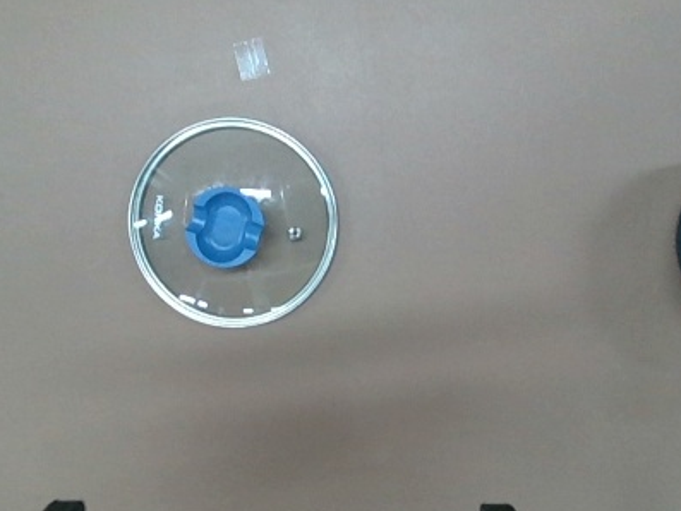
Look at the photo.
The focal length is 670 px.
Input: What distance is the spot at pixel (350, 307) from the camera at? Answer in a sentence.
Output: The distance between the lens and the spot at pixel (350, 307) is 55.6 cm.
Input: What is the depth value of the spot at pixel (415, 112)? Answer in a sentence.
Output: The z-distance from the camera to the spot at pixel (415, 112) is 53.9 cm.
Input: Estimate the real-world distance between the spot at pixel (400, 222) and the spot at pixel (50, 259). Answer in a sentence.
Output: The Euclidean distance from the spot at pixel (400, 222) to the spot at pixel (50, 259) measures 29.3 cm.
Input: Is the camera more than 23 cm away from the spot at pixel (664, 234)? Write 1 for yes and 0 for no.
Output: 1
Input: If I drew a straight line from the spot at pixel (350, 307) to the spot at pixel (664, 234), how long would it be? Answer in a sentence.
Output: Measured point to point, the spot at pixel (350, 307) and the spot at pixel (664, 234) are 26.6 cm apart.
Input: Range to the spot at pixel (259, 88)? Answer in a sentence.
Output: From where the picture was taken, the spot at pixel (259, 88) is about 53.6 cm away.
